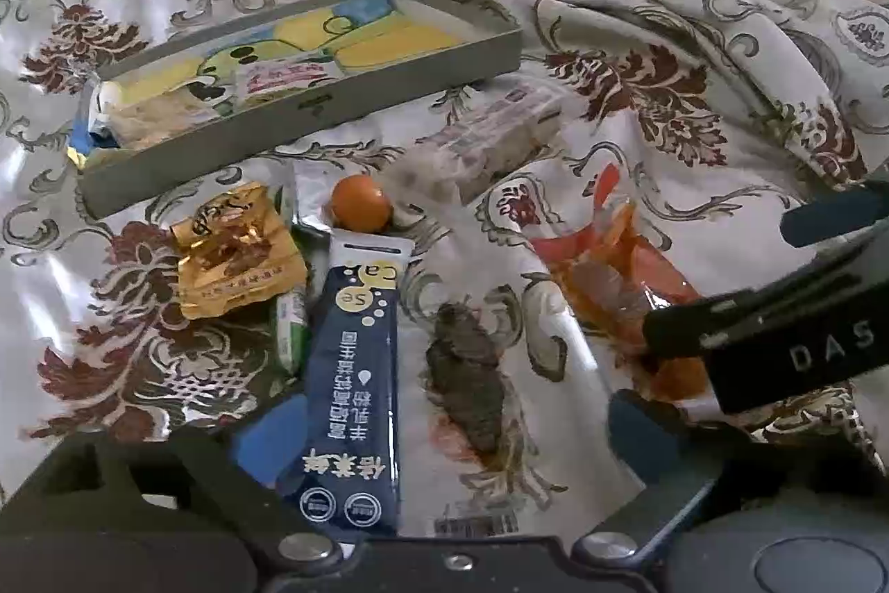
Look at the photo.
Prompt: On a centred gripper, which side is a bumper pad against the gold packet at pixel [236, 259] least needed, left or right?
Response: right

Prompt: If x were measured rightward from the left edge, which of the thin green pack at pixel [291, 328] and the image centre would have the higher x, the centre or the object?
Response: the centre

